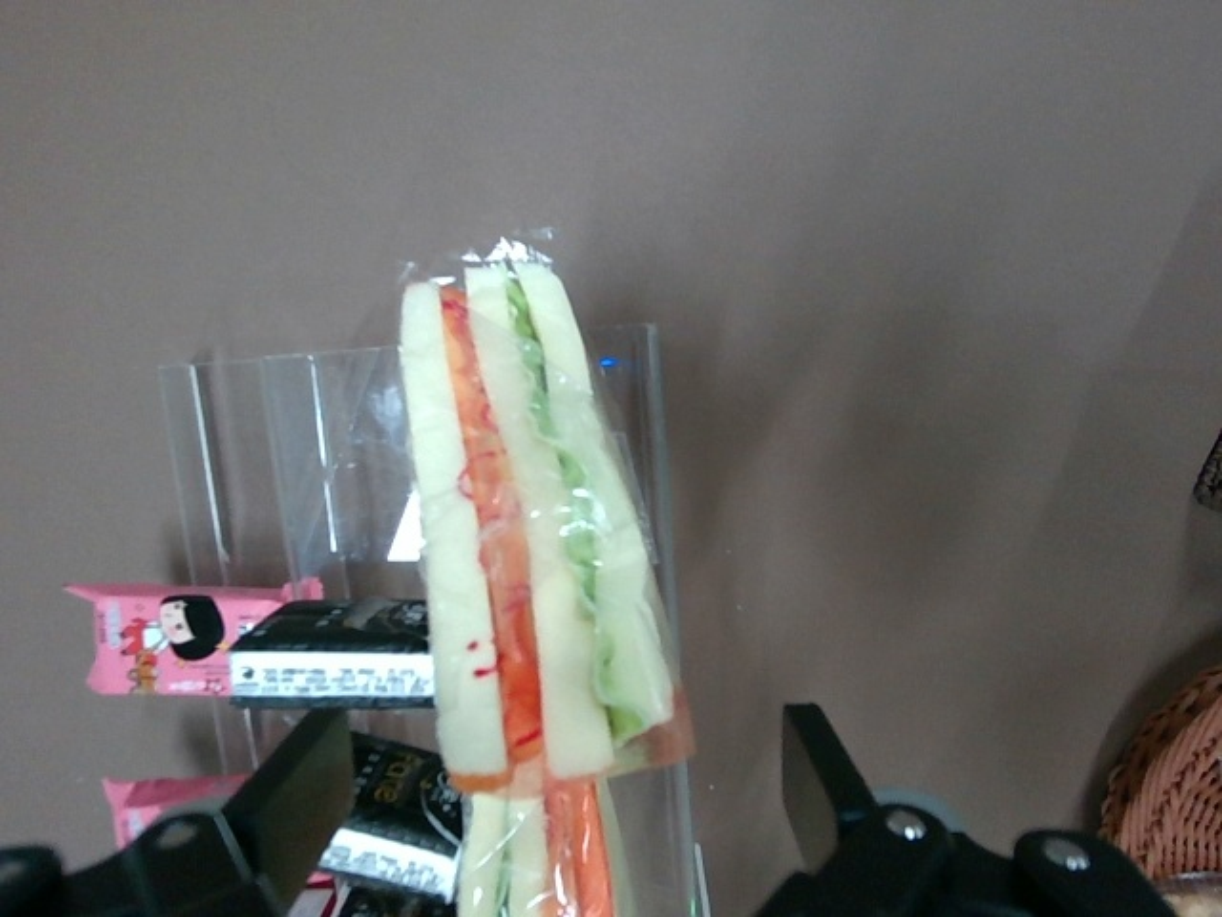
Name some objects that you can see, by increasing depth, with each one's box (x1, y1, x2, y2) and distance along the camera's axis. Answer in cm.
- wrapped sandwich: [401, 258, 691, 917], 14.7 cm
- black snack package: [229, 598, 433, 709], 26.0 cm
- black snack package: [319, 734, 462, 902], 27.2 cm
- pink snack package: [65, 579, 323, 695], 34.0 cm
- brown wicker basket: [1102, 667, 1222, 881], 35.1 cm
- pink snack package: [103, 774, 336, 915], 35.8 cm
- clear plastic container: [160, 325, 706, 917], 39.5 cm

